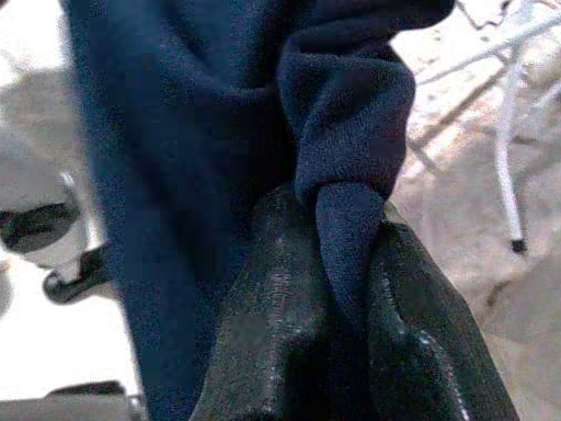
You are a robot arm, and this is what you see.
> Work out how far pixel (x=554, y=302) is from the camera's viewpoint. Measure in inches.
I'd estimate 33.7 in.
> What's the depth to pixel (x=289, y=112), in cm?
I'd say 7.5 cm.
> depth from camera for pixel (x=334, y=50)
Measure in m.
0.075 m from the camera.
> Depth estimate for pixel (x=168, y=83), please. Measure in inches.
Roughly 3.4 in.
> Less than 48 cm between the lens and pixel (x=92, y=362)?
no
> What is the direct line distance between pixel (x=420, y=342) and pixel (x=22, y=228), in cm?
Looks like 54.3 cm.
